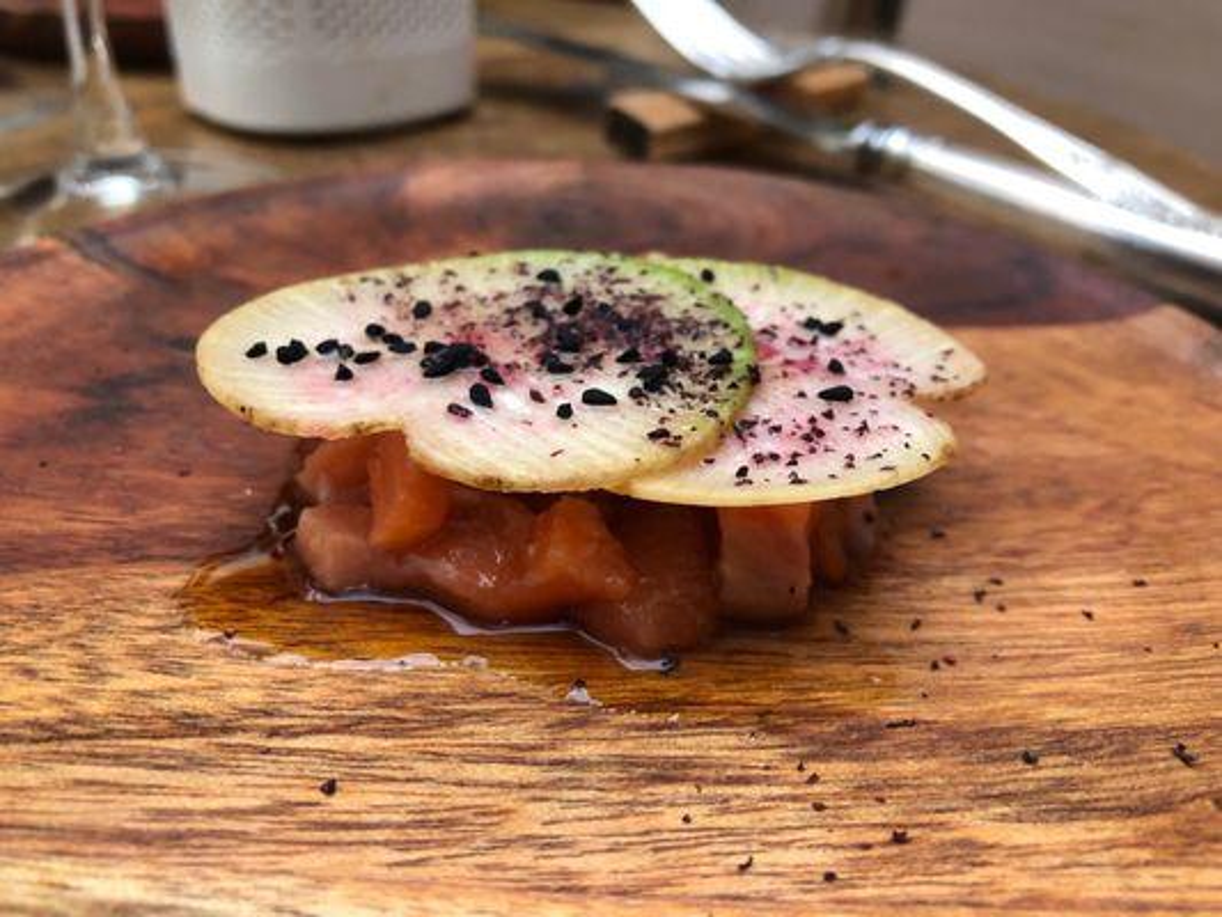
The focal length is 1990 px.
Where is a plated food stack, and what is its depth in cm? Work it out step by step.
Pixel: (590, 432)
Edges: (205, 383), (948, 445)
Size in the image = sqrt((948 - 205)^2 + (445 - 383)^2) = 746 px
Physical size: about 8.6 cm
Distance from the camera = focal length * physical size / size in the image = 1990 * 8.6 / 746 = 22.9 cm
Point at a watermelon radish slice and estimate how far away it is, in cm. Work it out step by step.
Pixel: (494, 365)
Edges: (196, 356), (750, 374)
Size in the image = sqrt((750 - 196)^2 + (374 - 356)^2) = 554 px
Physical size: about 6.5 cm
Distance from the camera = focal length * physical size / size in the image = 1990 * 6.5 / 554 = 23.3 cm
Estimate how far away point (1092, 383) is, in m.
0.269
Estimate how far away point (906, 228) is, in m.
0.300
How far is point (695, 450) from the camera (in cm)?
22.1
